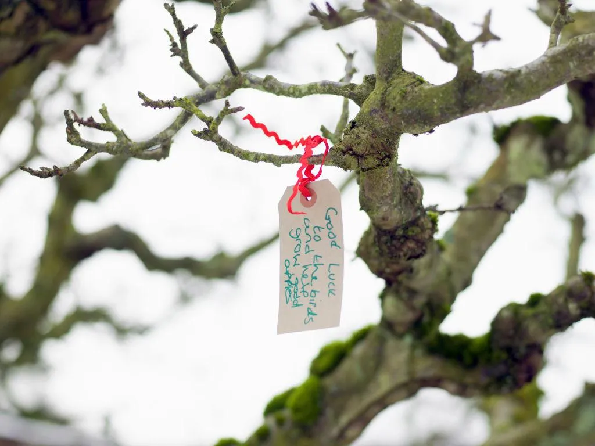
When the paper tag at pixel [311, 259] and the bare branch at pixel [156, 261] are compared by camera distance, the farther is the bare branch.
Looking at the red ribbon at pixel [304, 166] and the twig at pixel [345, 100], what sits nearer the lens is the red ribbon.
The distance from the camera to the surface at [490, 359] is 77 centimeters.
The surface at [42, 295] sits deeper in the scene than the surface at [458, 58], by 67 centimeters.
The surface at [107, 323] has a depth from the camera of 153 centimeters.
